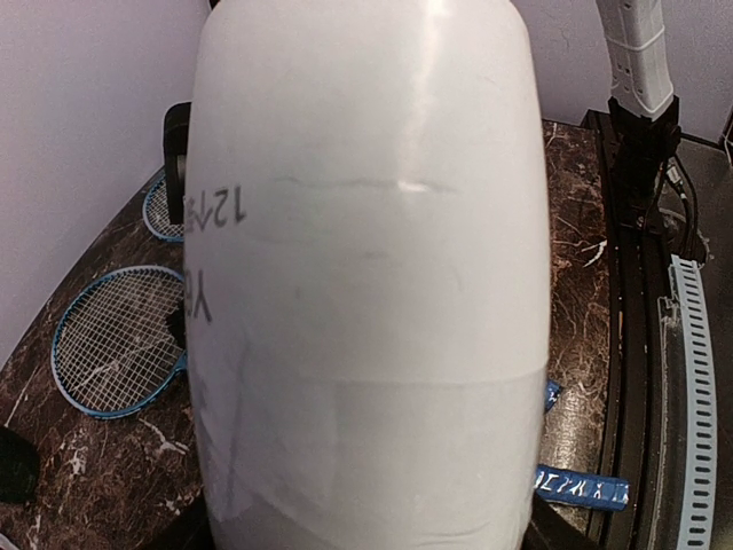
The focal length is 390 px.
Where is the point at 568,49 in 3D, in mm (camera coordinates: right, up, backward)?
(358, 383, -522)

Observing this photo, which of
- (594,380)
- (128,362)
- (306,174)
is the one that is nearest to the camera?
(306,174)

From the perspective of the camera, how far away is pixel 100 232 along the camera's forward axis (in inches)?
22.54

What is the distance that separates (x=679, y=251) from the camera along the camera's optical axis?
36.6 centimetres

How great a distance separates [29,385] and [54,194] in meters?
0.29

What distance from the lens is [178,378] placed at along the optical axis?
360 mm

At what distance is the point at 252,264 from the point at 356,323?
15mm

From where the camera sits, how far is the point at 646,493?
22.4 centimetres

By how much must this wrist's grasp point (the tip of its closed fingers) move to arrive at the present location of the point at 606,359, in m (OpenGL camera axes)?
(0.228, -0.023, -0.215)

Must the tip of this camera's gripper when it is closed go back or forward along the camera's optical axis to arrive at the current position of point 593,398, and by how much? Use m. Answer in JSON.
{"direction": "forward", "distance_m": 0.196}

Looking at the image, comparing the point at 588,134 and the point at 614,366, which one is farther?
the point at 588,134

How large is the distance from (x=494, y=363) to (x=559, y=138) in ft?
2.00

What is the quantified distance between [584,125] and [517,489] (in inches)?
28.46

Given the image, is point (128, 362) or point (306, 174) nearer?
point (306, 174)

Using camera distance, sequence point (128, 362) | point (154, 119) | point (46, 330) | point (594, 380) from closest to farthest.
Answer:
point (594, 380) → point (128, 362) → point (46, 330) → point (154, 119)

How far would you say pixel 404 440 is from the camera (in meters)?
0.05

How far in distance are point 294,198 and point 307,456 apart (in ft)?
0.11

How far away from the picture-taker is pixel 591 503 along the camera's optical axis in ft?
0.20

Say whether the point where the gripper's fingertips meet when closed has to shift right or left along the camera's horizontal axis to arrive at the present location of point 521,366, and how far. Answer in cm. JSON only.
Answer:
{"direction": "right", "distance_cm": 2.1}

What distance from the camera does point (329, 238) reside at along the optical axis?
0.05 metres

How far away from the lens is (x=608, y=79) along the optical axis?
53.4 cm

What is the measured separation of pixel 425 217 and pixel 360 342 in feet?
0.06

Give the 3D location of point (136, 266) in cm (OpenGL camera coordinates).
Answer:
(-29.2, 1.3, -46.7)

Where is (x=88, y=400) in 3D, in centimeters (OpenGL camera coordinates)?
(-29.2, -13.5, -34.4)

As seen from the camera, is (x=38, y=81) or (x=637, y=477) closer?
(x=637, y=477)

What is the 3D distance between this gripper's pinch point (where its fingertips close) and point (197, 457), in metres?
0.28

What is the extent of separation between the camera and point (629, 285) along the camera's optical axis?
0.35 m
